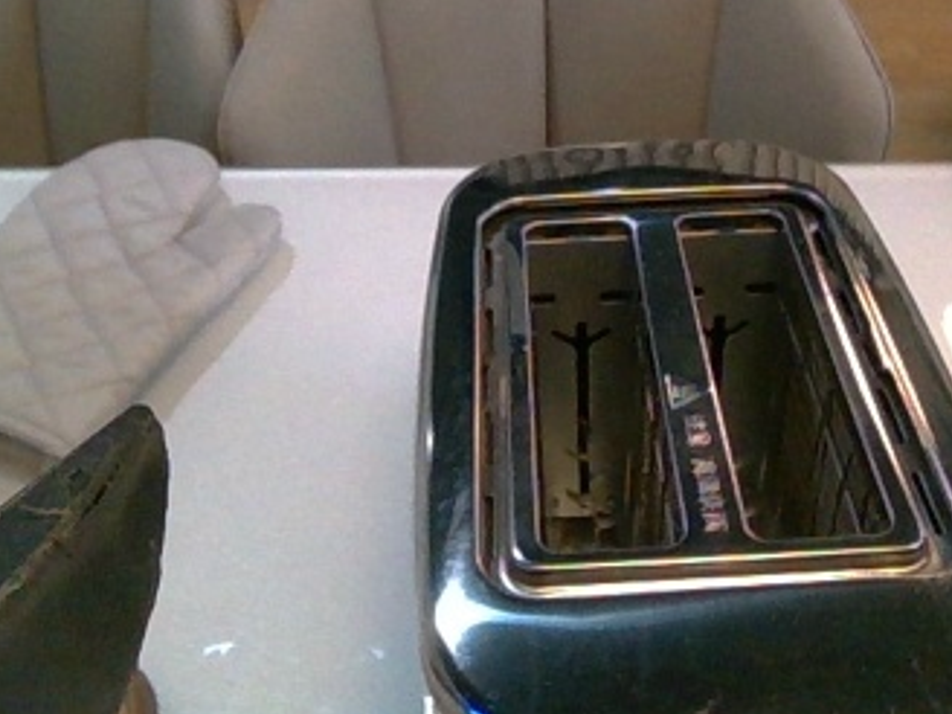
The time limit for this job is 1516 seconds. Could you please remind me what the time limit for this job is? 1516 seconds
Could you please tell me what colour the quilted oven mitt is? White or light grey
The toaster at (721, 448), relative to the gripper: left side or right side? Looks like right.
Along the approach vector, what's the offset from the TCP to the toaster at (721, 448)? Something like 0.16 meters.
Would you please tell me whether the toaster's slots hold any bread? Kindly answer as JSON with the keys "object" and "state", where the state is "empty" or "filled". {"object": "toaster slots", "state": "empty"}
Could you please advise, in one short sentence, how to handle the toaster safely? Make sure it is unplugged and cool, then hold it by its outer sides and keep it upright.
